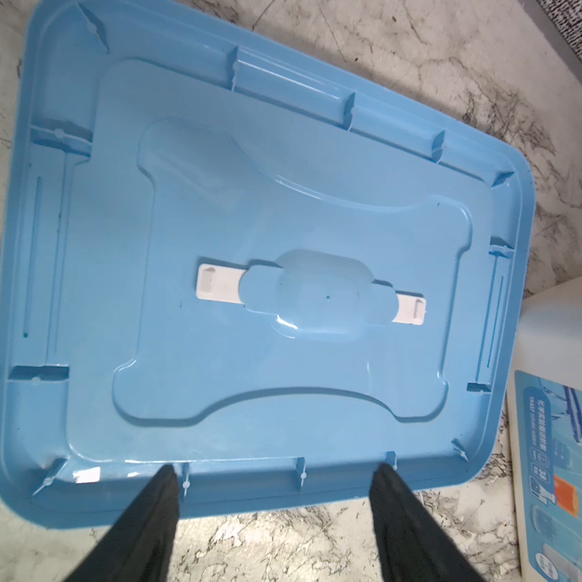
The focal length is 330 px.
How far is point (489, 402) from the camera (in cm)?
27.0
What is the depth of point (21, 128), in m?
0.143
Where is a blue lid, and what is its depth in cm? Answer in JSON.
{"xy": [266, 235], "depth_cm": 19.5}
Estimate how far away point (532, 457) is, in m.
0.270
